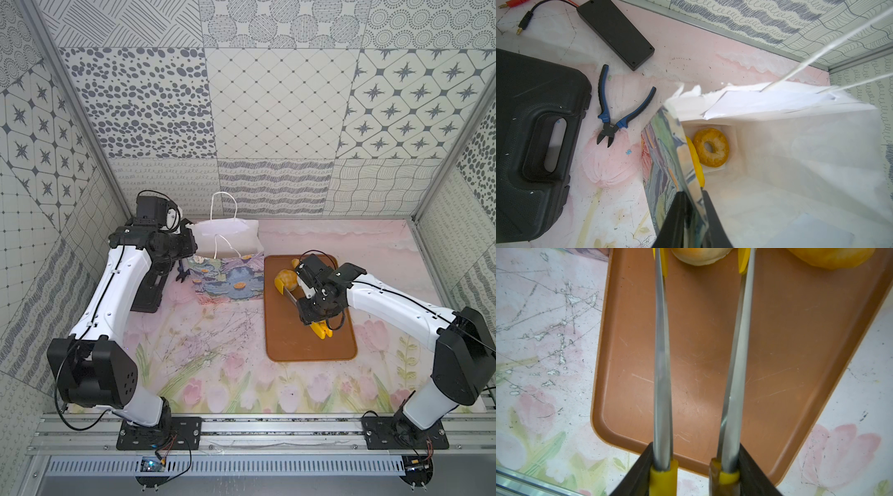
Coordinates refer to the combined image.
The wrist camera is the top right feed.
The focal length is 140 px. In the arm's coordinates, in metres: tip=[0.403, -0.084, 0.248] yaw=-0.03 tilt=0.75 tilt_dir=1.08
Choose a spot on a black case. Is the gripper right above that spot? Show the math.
Black case: pixel (528, 139)
Where the gripper would land: (651, 165)
Error right in the image ~ -0.174 m
Error up in the image ~ 0.045 m
Image right, in the arm's axes = (cos(yaw), sin(yaw)) = (cos(-0.03), sin(-0.03)) = (1.000, -0.030)
Image up, in the arm's axes = (-sin(yaw), cos(yaw)) = (0.030, 1.000)
Move = error right * image right + error up * image up = -0.174 * (1.000, -0.030) + 0.045 * (0.030, 1.000) = (-0.173, 0.050) m
New position = tip + move = (0.403, -0.084) + (-0.173, 0.050) = (0.230, -0.034) m
Length of the move = sqrt((-0.173)**2 + 0.050**2) = 0.180 m
Lined up (within 0.02 m)? 0.180 >= 0.02, so no
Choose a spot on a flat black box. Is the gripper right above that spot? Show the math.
Flat black box: pixel (616, 32)
Where the gripper would land: (651, 165)
Error right in the image ~ -0.087 m
Error up in the image ~ 0.256 m
Image right, in the arm's axes = (cos(yaw), sin(yaw)) = (cos(-0.03), sin(-0.03)) = (1.000, -0.030)
Image up, in the arm's axes = (-sin(yaw), cos(yaw)) = (0.030, 1.000)
Move = error right * image right + error up * image up = -0.087 * (1.000, -0.030) + 0.256 * (0.030, 1.000) = (-0.079, 0.259) m
New position = tip + move = (0.403, -0.084) + (-0.079, 0.259) = (0.324, 0.175) m
Length of the move = sqrt((-0.079)**2 + 0.259**2) = 0.271 m
Lined up (within 0.02 m)? 0.271 >= 0.02, so no
